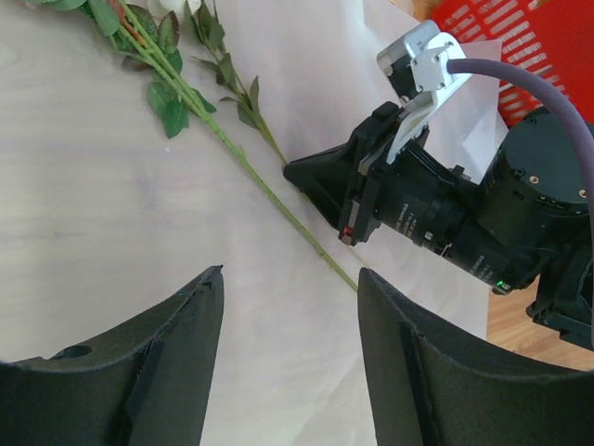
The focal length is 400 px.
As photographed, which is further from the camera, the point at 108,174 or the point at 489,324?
the point at 489,324

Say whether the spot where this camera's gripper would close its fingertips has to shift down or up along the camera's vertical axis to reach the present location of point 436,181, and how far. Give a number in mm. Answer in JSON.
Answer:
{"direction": "up", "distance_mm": 47}

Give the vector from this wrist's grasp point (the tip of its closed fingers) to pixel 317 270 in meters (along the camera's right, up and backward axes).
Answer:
(0.022, -0.026, -0.229)

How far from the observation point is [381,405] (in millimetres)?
108

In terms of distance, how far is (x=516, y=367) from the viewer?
65 millimetres

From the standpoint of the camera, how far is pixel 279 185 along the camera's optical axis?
370mm

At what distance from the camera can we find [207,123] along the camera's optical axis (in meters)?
0.32

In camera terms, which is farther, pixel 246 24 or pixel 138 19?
pixel 246 24

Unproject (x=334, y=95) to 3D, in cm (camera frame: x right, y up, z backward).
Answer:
(4.0, 13.5, -42.7)

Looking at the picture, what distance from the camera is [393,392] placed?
9.6 centimetres

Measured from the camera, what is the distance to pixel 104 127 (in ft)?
0.96

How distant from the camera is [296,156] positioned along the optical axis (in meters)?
0.39

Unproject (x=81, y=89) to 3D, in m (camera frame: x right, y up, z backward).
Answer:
(-0.157, 0.097, -0.288)

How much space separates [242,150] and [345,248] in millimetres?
139

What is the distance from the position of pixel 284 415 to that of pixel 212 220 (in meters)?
0.17

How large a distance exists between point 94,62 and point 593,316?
354 mm

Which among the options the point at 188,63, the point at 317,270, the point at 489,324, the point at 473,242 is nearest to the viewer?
the point at 473,242

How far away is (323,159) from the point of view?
326 mm

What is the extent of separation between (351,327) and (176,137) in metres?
0.23

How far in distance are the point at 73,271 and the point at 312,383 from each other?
0.21m

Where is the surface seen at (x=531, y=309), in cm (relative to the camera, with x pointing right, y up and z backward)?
(15.7, -5.8, -26.8)

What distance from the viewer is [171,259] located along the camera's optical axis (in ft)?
0.99

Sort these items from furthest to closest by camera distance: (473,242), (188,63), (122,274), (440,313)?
(440,313) → (188,63) → (122,274) → (473,242)

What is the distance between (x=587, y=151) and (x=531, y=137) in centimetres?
3.0

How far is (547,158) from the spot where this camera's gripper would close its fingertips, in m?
0.14

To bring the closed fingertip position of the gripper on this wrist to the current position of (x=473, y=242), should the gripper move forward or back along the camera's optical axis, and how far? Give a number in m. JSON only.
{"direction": "forward", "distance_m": 0.108}

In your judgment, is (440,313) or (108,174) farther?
(440,313)
